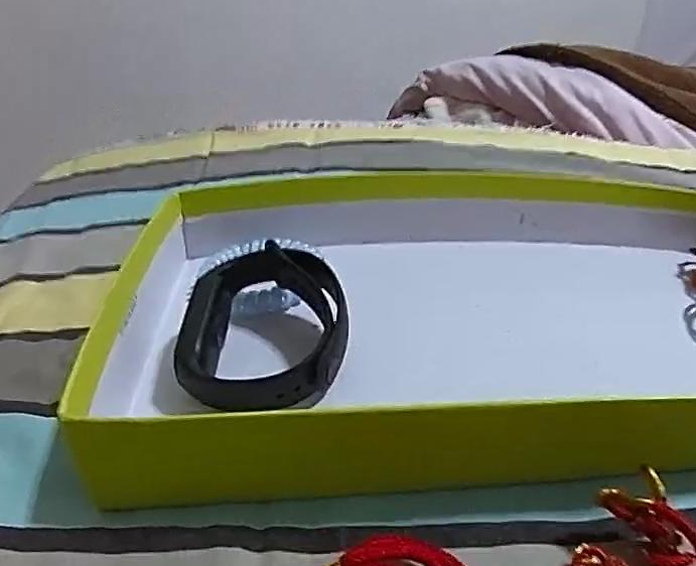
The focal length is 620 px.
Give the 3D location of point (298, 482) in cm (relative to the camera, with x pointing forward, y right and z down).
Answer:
(15.2, -1.3, 5.0)

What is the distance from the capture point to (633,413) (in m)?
0.141

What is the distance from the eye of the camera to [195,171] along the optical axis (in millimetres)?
386

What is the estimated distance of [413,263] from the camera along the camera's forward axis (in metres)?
0.263

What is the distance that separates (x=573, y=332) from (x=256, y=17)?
47.11 inches

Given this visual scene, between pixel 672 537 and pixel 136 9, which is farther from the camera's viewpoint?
pixel 136 9

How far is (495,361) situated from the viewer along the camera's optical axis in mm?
204

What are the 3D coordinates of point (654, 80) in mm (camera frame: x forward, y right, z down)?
(673, 352, -273)

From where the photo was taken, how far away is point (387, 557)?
5.32 inches

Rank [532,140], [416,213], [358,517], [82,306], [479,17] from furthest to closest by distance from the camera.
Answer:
[479,17]
[532,140]
[416,213]
[82,306]
[358,517]

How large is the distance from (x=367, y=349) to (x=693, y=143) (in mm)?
504

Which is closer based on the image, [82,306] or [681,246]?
[82,306]

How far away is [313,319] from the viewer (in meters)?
0.228

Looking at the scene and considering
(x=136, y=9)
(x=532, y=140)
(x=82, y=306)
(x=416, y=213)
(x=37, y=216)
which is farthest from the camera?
(x=136, y=9)

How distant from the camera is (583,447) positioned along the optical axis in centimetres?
14.8

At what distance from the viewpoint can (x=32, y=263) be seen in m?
0.296

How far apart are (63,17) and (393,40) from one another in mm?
723

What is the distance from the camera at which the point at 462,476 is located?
153 mm

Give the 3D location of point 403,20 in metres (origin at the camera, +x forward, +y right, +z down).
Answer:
(1.362, 0.099, -0.624)

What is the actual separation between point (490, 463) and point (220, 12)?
48.84 inches

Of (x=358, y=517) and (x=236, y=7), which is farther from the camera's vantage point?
(x=236, y=7)

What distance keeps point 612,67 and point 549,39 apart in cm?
101.7

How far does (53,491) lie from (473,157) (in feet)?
1.019
